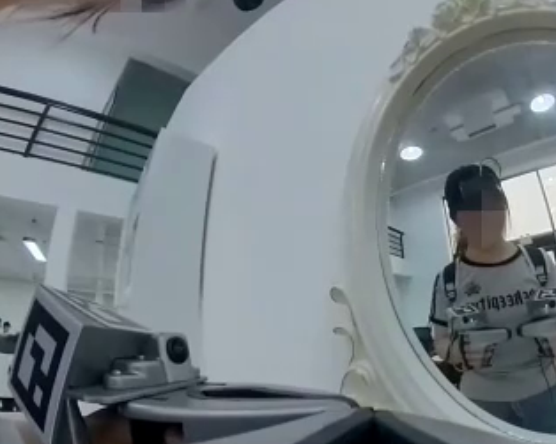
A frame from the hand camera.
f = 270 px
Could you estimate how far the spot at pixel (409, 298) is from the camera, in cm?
Around 31.6 cm.
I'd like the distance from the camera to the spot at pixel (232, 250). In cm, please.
83.6 cm, roughly.
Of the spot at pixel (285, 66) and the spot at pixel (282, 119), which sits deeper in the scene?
The farther one is the spot at pixel (285, 66).
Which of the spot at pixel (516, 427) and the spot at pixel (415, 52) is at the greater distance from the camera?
The spot at pixel (415, 52) is more distant.
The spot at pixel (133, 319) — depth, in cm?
Approximately 88.2 cm.
